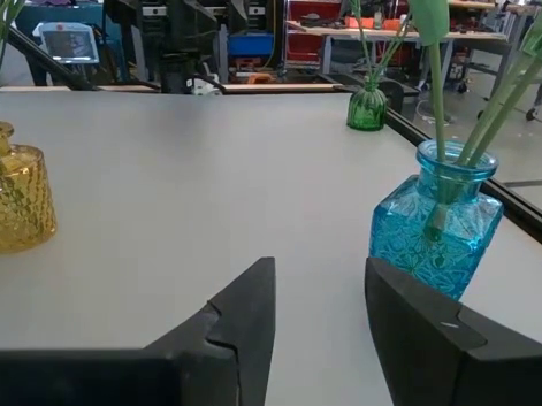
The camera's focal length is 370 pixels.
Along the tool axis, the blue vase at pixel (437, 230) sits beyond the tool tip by four inches.
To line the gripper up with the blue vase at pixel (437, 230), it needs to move three inches to the right.
